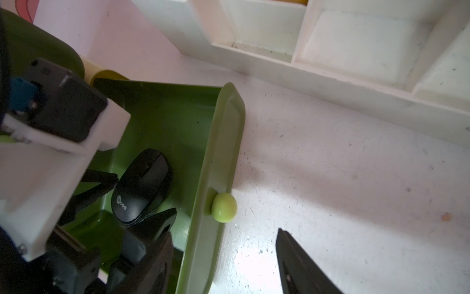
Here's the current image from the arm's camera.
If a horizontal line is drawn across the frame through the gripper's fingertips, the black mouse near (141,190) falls above it.
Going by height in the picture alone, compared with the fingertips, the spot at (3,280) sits lower.
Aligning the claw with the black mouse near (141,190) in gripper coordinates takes 10.8 centimetres left and 4.8 centimetres down.
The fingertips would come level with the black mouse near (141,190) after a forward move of 9.6 centimetres.
